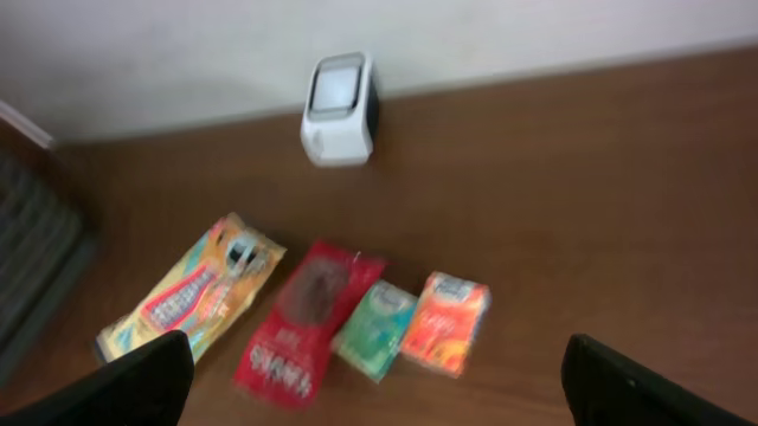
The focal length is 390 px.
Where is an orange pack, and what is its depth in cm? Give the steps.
Position in the image: (454, 301)
Edges: (416, 310), (475, 333)
Size in the image = sqrt((475 - 416)^2 + (333 - 310)^2) = 63 px
Actual size: about 5.3 cm
Depth = focal length * actual size / size in the image = 390 * 5.3 / 63 = 32.8 cm
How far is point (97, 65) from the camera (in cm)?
66.9
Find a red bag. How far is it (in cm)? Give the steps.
Position in the image: (288, 353)
Edges: (266, 398), (345, 251)
Size in the image = sqrt((345 - 266)^2 + (398 - 251)^2) = 167 px
Actual size: about 15.4 cm
Depth = focal length * actual size / size in the image = 390 * 15.4 / 167 = 36.0 cm
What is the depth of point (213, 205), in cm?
56.7
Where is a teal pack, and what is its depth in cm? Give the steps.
Position in the image: (370, 337)
Edges: (353, 364), (404, 292)
Size in the image = sqrt((404 - 353)^2 + (364 - 292)^2) = 88 px
Actual size: about 7.7 cm
Depth = focal length * actual size / size in the image = 390 * 7.7 / 88 = 34.1 cm
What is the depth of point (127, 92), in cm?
71.0
